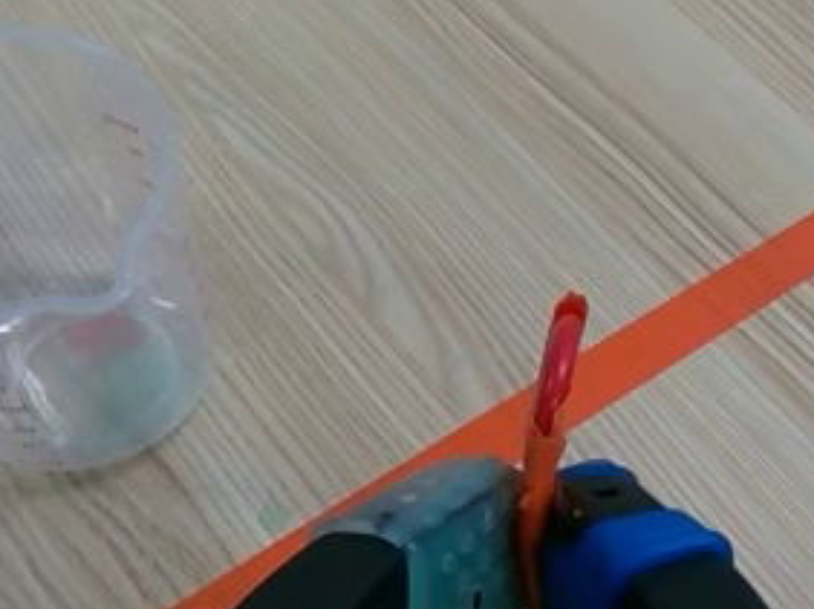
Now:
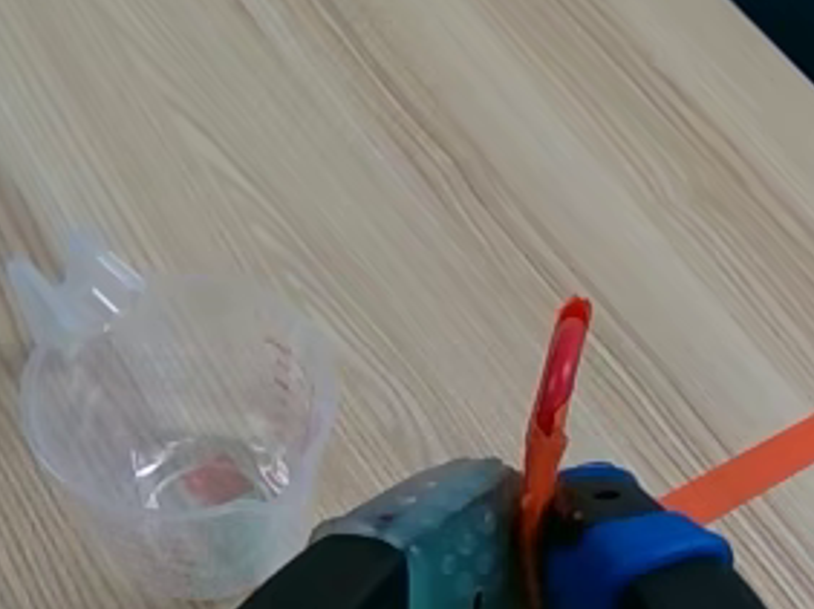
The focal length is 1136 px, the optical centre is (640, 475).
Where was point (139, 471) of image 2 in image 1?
[2, 325]
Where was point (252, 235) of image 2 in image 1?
[145, 45]
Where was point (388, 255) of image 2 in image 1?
[312, 50]
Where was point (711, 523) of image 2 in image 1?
[743, 320]
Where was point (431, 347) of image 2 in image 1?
[369, 148]
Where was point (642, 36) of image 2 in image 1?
out of view
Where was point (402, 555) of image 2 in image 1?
on the gripper
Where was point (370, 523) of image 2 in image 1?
on the gripper
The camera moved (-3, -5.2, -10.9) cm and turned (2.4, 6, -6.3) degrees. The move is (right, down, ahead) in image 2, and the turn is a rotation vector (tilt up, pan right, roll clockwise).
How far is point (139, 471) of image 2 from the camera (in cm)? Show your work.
Match in image 1: (2, 325)
Lens distortion: too large to triangulate
Depth ≈ 42.5 cm
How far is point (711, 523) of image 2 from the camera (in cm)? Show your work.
Match in image 1: (743, 320)
Lens distortion: small
With the camera's turn undone = (743, 320) rotated by (-2.4, -6, 6.3) degrees = (637, 374)
Parallax in y = 374 - 523 = -149 px
Pixels from centre = 374 - 475 = -101 px
Depth = (focal length × move down - pixels from centre × move ahead) / parallax = (1136 × (-5.2) - (-101) × (-10.9)) / (-149) = (-5907.2 - 1100.9) / (-149) = -7008.1 / (-149) = 47.0 cm
